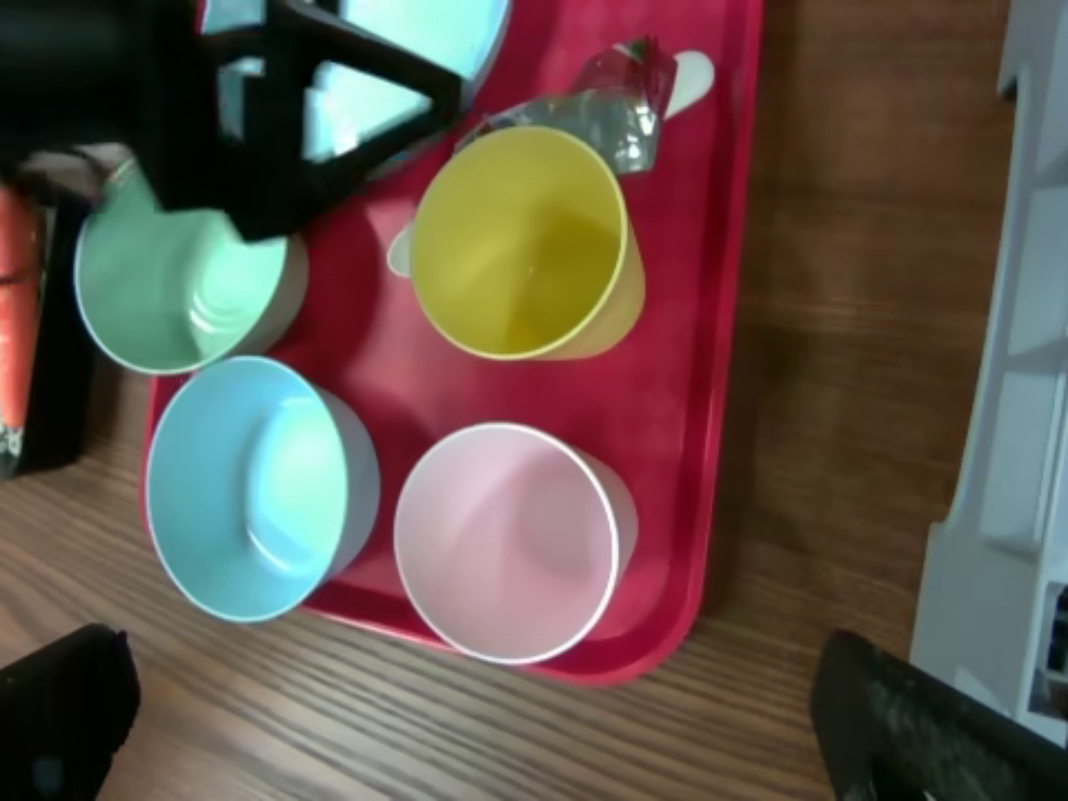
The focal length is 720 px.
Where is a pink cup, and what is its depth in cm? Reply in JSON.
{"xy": [508, 546], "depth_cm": 29.9}
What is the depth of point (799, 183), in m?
0.279
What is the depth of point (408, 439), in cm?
34.3
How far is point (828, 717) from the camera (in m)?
0.090
